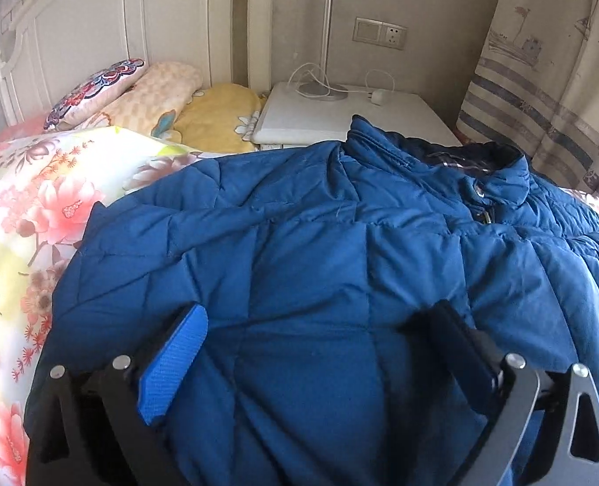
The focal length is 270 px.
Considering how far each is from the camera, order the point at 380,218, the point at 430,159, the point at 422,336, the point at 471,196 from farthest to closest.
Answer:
the point at 430,159 > the point at 471,196 > the point at 380,218 > the point at 422,336

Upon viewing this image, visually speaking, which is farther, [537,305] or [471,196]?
[471,196]

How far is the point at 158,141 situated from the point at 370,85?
0.784m

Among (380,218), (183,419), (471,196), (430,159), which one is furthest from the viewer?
(430,159)

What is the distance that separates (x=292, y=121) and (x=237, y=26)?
416mm

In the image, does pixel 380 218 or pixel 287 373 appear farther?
pixel 380 218

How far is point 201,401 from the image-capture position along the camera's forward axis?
0.087m

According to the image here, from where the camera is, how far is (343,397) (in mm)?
90

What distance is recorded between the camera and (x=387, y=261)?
0.418 feet

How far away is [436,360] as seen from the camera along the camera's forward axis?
0.097 m

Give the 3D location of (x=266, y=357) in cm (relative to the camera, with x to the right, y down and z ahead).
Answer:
(-1.3, 4.6, 10.1)

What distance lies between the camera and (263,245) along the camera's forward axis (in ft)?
0.436

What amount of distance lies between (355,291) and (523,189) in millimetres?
188

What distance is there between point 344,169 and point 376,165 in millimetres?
30

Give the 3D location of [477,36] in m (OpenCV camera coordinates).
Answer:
(0.604, -0.718, 0.576)

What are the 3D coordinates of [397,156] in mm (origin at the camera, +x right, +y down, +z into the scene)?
(78, -69, 200)

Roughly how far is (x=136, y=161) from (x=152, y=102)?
46.9cm

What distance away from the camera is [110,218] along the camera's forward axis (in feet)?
0.442

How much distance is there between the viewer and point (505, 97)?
1.571ft

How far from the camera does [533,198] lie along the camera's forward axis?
0.571 ft

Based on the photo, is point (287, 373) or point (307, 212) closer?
point (287, 373)

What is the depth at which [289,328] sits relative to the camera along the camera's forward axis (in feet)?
0.358
